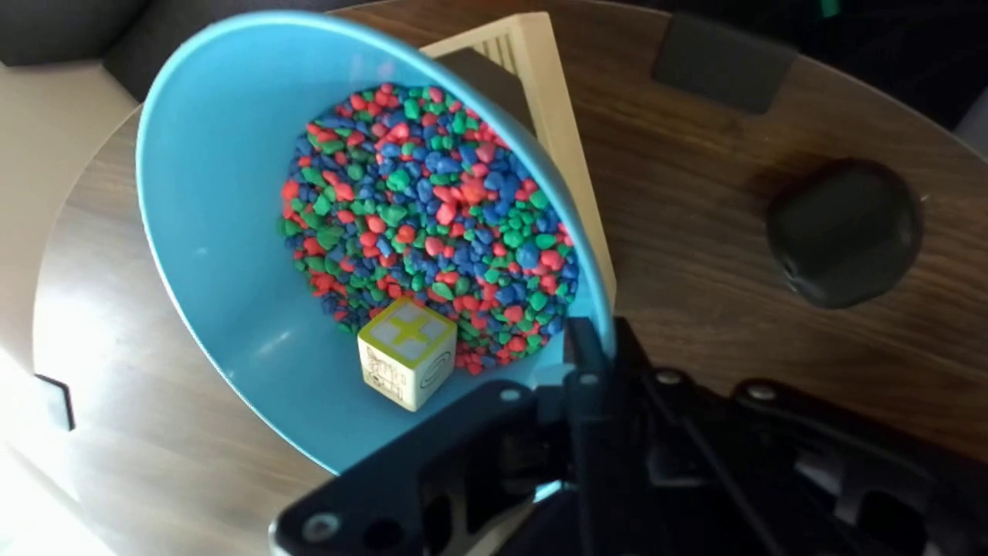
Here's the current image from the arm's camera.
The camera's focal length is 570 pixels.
<question>Confirm or deny: the white cube is wider than 2 cm.</question>
<answer>yes</answer>
<question>Please give distance of the blue bowl at (223, 194) from the white cube at (407, 356). Reply in plain English.</question>
<answer>9.1 cm</answer>
<question>Find the depth of the white cube. Reply in plain English.</question>
<answer>21.2 cm from the camera.</answer>
<question>In this picture, how far from the camera is the blue bowl? Reply in plain English.</question>
<answer>It's roughly 21.0 cm from the lens.</answer>
